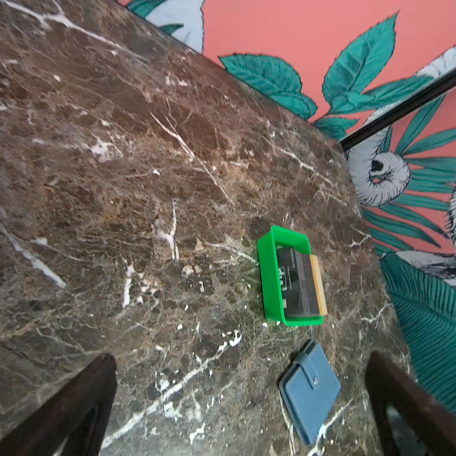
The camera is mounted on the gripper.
Query: Check whether the small green tray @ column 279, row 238 sits less than 600 millimeters away from the jaw tips. Answer yes or no.
Result: Yes
